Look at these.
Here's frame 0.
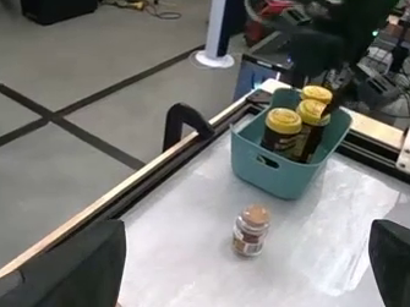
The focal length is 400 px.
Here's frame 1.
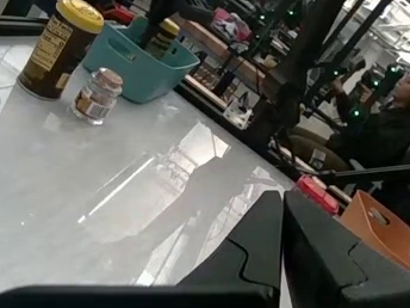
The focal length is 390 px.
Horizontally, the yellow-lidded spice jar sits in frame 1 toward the left.
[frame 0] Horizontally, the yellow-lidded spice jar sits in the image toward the right.
